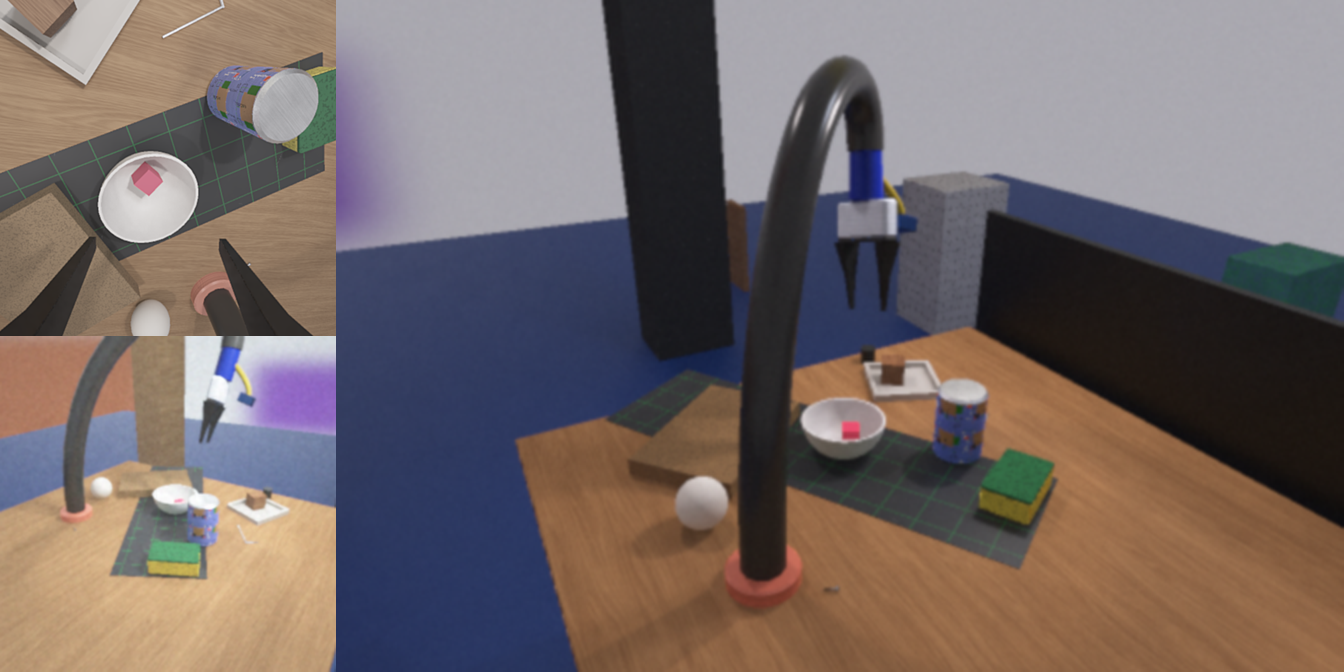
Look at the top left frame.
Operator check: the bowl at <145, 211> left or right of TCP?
Left

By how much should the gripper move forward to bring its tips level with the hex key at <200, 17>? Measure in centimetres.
18.8 cm

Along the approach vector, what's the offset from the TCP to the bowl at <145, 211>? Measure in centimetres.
20.9 cm

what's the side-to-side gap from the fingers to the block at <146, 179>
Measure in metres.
Left: 0.015 m

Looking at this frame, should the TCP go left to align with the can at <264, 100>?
No

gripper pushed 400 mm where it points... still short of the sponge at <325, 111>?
No

